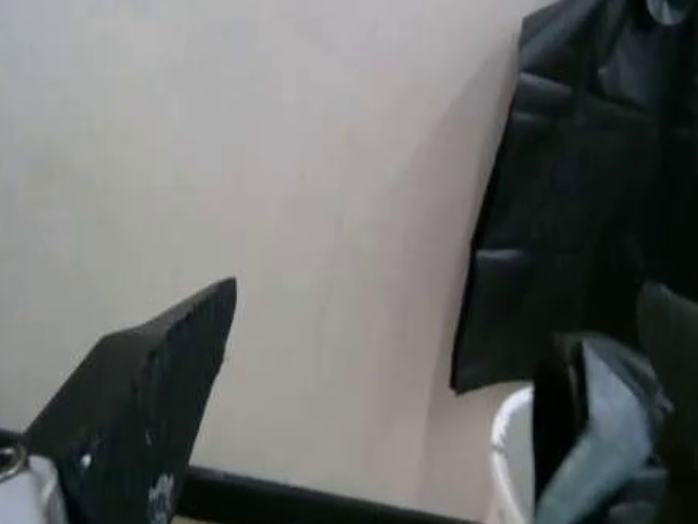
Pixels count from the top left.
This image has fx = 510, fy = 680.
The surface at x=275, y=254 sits 0.532m from the camera.
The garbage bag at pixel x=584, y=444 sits 0.204m from the camera.
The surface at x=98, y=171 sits 0.513m from the camera.
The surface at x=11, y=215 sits 0.523m from the camera.
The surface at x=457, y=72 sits 0.492m from the camera.
